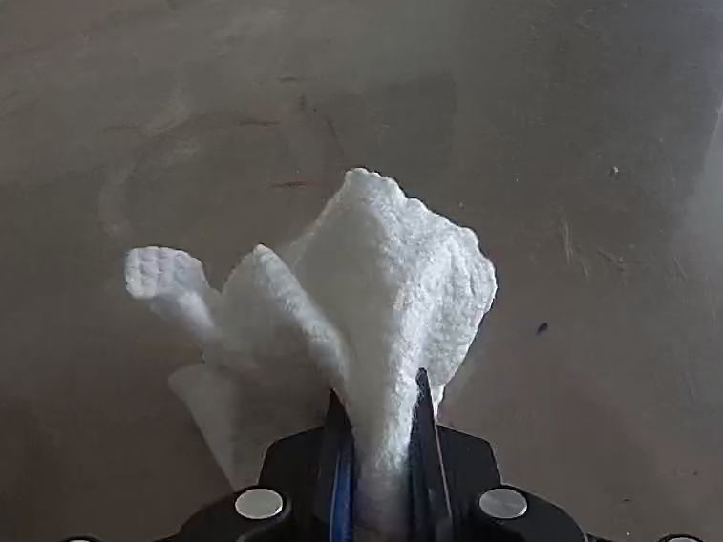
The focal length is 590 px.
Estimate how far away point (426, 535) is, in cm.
7.6
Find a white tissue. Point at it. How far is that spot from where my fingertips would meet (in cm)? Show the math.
Where the fingertips would meet: pixel (384, 415), depth ≈ 12.9 cm
White tissue: pixel (379, 293), depth ≈ 12.2 cm
Forward = object depth − fingertip depth = 12.2 − 12.9 = -0.7 cm
Right of the fingertips ≈ -0.1 cm
Down from the fingertips ≈ -2.8 cm
Total distance = √(forward² + right² + down²) = √((-0.7)² + (-0.1)² + (-2.8)²) = 2.9 cm
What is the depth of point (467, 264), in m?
0.139
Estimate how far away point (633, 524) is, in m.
0.112
